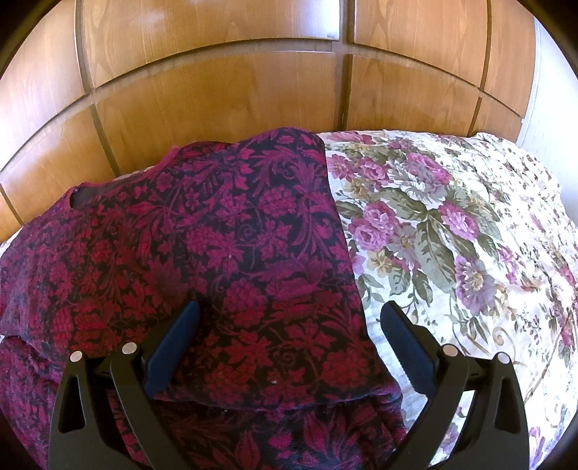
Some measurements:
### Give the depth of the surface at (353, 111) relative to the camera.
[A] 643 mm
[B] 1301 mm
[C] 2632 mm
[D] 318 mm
D

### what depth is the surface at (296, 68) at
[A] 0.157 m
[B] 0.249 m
B

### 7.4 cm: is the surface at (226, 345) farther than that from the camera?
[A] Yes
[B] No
A

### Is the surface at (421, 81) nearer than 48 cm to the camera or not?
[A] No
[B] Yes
B

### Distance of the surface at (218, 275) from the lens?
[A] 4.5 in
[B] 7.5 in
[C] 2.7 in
A

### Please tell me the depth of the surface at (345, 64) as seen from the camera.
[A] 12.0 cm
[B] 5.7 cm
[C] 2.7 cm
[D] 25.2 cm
D

